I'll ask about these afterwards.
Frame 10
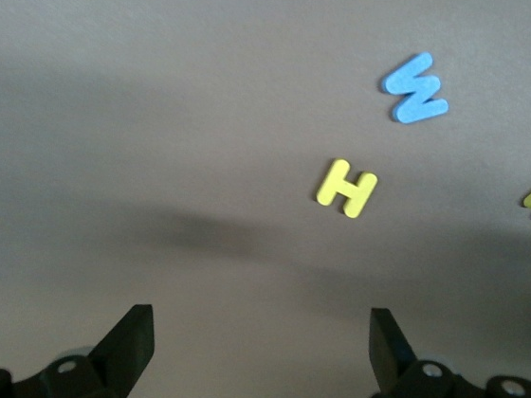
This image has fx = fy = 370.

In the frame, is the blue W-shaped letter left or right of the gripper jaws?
right

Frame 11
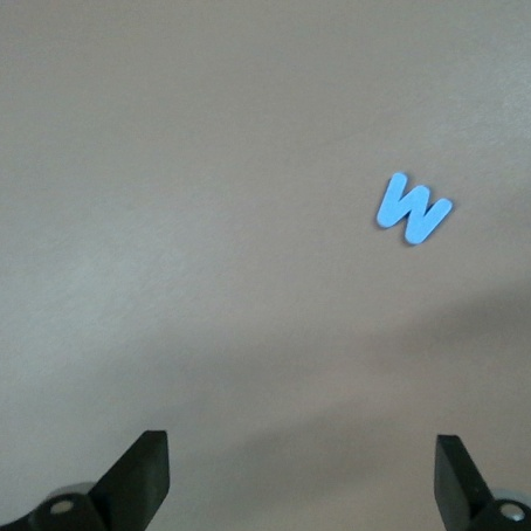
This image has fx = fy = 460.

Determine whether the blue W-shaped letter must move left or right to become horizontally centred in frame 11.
left

